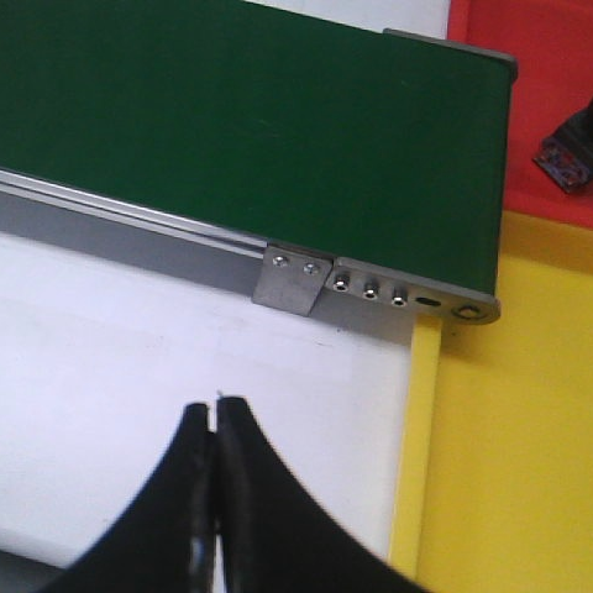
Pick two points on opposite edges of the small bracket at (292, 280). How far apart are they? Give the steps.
Real size ~ 3.3 cm
Edge pixels: (260, 272), (321, 288)
Size in the image = sqrt((321 - 260)**2 + (288 - 272)**2) = 63 px
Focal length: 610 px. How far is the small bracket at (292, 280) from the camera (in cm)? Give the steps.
Depth = focal length * real size / size in the image = 610 * 3.3 / 63 = 32.0 cm
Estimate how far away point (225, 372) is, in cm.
33.9
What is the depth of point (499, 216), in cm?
30.7
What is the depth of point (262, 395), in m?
0.33
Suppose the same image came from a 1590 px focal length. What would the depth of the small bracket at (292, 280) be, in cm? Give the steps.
Depth = focal length * real size / size in the image = 1590 * 3.3 / 63 = 83.3 cm
